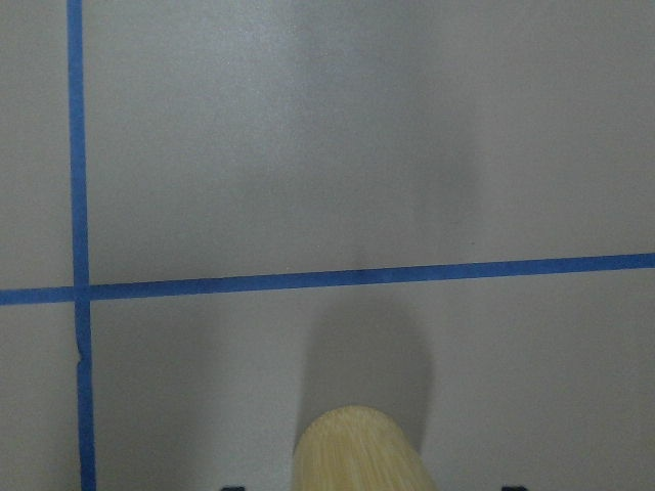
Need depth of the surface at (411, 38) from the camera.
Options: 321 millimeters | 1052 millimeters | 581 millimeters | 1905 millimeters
321 millimeters
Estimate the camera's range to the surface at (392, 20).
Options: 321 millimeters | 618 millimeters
321 millimeters
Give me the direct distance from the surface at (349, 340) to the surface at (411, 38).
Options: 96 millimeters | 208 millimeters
208 millimeters
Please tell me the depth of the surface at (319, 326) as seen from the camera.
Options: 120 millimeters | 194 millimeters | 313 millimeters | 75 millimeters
313 millimeters
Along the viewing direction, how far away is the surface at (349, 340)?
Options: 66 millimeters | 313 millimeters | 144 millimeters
313 millimeters
